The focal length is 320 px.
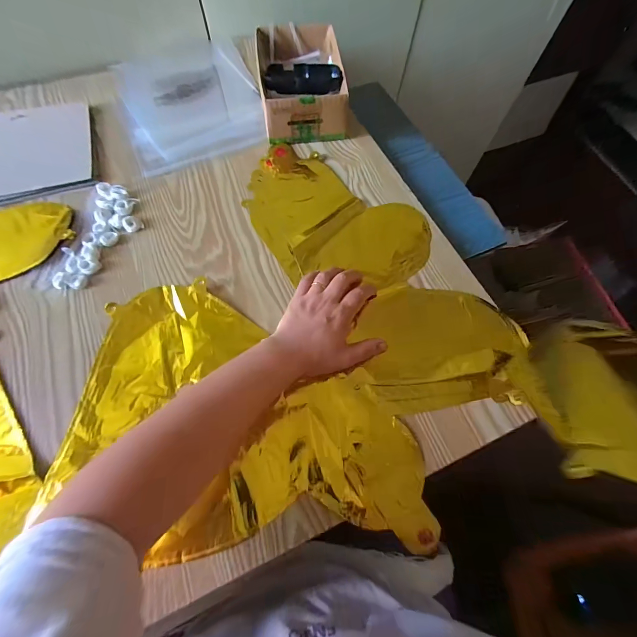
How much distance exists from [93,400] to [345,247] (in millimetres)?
349

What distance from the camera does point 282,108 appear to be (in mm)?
455

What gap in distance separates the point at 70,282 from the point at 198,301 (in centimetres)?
16.6

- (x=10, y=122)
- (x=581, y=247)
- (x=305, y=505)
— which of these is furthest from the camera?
(x=581, y=247)

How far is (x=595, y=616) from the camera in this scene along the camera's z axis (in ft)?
1.738

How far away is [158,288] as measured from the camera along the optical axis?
1.294 ft

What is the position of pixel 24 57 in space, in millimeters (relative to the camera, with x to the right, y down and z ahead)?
(-557, -494, 603)

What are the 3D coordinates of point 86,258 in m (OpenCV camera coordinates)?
(-0.298, -0.078, 0.409)

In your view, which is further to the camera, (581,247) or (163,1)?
(581,247)

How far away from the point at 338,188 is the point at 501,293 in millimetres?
414

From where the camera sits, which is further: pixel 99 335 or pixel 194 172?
pixel 194 172

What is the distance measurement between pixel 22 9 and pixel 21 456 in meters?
0.781

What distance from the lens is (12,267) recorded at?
414mm

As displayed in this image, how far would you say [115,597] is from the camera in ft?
0.614

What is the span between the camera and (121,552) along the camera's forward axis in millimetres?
198

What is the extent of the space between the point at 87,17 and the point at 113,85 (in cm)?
24.7

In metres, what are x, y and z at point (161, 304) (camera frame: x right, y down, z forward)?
(-0.192, -0.017, 0.390)

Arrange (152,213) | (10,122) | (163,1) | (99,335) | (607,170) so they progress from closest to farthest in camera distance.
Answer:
(99,335)
(152,213)
(10,122)
(163,1)
(607,170)

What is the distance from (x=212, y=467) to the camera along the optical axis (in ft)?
0.875

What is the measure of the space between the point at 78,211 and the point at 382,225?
41.9cm

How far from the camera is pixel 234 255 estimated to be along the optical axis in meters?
0.429

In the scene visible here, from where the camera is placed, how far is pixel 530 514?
0.647m

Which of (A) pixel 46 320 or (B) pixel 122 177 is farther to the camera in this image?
(B) pixel 122 177
